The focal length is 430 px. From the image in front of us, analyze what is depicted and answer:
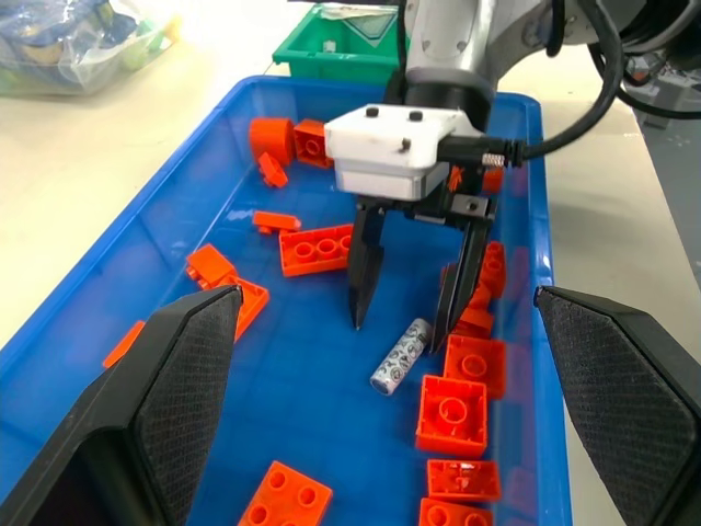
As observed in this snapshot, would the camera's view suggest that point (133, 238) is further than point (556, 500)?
Yes

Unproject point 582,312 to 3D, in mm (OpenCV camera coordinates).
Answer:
(45, 9, 84)

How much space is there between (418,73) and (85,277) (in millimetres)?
186

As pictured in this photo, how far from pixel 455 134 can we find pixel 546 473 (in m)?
0.125

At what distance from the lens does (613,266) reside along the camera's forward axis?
0.268m

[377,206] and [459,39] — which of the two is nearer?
[459,39]

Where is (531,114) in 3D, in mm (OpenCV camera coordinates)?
(121, -104, 286)

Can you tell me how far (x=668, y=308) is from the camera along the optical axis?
247 millimetres

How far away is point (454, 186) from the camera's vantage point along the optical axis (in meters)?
0.206

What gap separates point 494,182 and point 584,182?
80mm

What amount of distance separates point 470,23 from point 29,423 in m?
0.262

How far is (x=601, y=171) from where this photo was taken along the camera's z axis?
334 mm

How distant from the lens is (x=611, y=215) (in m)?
0.301

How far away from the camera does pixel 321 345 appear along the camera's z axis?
23.0 cm

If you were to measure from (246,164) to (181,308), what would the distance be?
27.4 cm

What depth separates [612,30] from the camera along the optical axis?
155 mm

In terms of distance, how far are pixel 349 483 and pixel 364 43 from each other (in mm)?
388

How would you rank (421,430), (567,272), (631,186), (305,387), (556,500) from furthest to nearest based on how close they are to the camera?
(631,186), (567,272), (305,387), (421,430), (556,500)

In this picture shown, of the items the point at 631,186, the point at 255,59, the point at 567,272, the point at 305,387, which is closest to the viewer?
the point at 305,387

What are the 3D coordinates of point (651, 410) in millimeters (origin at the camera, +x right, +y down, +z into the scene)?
(44, 21, 63)

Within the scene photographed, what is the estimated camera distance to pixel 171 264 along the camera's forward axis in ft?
0.845

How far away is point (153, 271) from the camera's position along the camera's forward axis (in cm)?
24.4

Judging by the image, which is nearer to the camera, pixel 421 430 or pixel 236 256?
pixel 421 430
